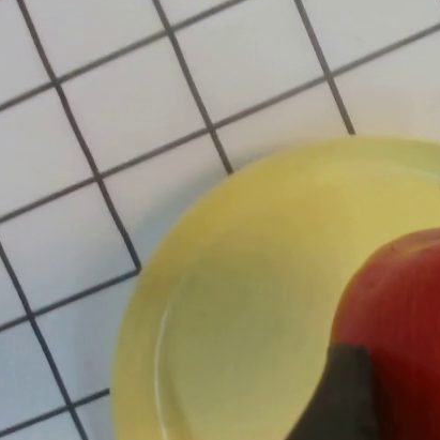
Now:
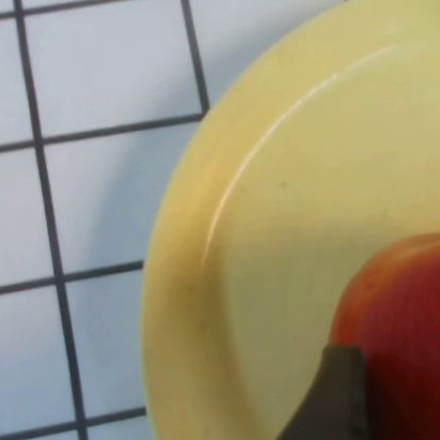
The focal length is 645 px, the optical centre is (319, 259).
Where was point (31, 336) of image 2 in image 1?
out of view
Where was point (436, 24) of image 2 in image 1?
[288, 168]
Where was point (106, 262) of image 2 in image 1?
[99, 388]
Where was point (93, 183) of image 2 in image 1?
[75, 334]
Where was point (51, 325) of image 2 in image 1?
[76, 436]
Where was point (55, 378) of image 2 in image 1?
out of view
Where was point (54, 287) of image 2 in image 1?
[70, 411]
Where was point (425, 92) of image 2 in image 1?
[296, 216]
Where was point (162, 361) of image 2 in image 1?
out of view
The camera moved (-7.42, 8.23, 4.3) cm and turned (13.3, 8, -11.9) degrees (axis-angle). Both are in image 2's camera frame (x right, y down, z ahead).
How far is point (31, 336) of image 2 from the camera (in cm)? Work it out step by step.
In image 1: out of view, so can't triangulate
Estimated depth ≈ 17.7 cm
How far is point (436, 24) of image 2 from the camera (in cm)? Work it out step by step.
In image 1: (288, 168)
Lens distortion: small
Without the rotation = (288, 168) rotated by (-13.3, -8, 11.9) degrees = (201, 303)
Shift in y = 303 - 24 = 279 px
Pixels from centre = 303 - 259 = 44 px
Depth = (focal length · move down - pixels from centre · move ahead) / shift = (645 · 8.23 - 44 · 4.3) / 279 = (5308.35 - 189.2) / 279 = 5119.15 / 279 = 18.3 cm
